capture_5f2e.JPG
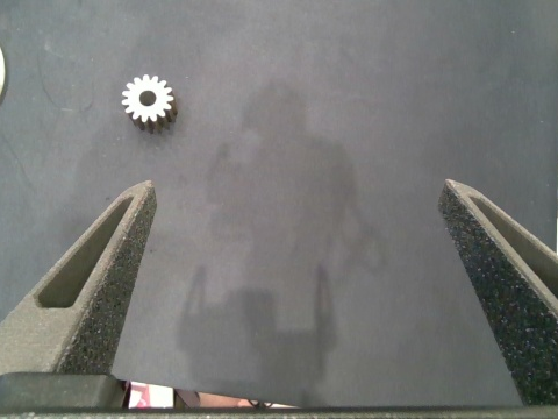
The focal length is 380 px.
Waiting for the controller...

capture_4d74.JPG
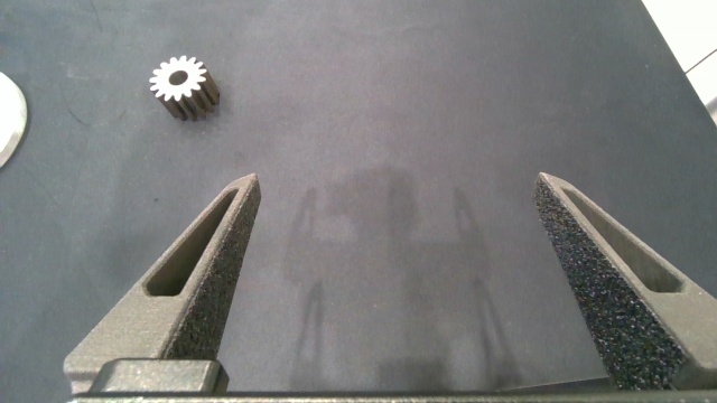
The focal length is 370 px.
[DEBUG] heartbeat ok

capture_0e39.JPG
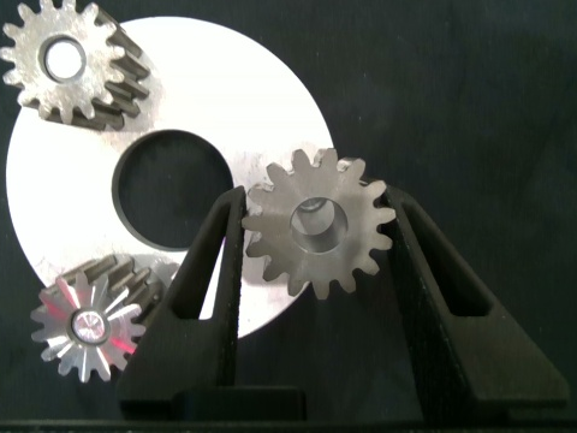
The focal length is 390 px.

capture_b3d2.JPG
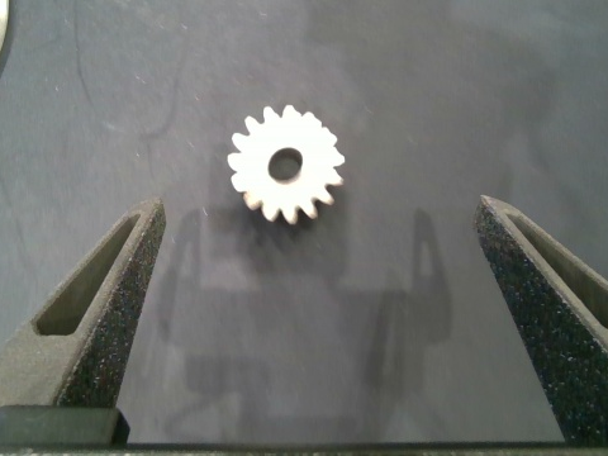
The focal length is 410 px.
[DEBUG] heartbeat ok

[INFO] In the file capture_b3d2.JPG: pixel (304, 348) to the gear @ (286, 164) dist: 8.4 centimeters
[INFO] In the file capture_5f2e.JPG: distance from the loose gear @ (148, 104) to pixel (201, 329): 19.9 centimeters
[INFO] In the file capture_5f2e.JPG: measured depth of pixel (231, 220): 33.0 centimeters
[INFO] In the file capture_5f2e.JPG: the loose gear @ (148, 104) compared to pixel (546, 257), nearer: pixel (546, 257)
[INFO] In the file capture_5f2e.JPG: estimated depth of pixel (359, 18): 37.8 centimeters
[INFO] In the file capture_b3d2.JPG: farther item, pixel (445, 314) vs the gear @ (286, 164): pixel (445, 314)
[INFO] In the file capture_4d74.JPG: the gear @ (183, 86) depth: 26.4 centimeters
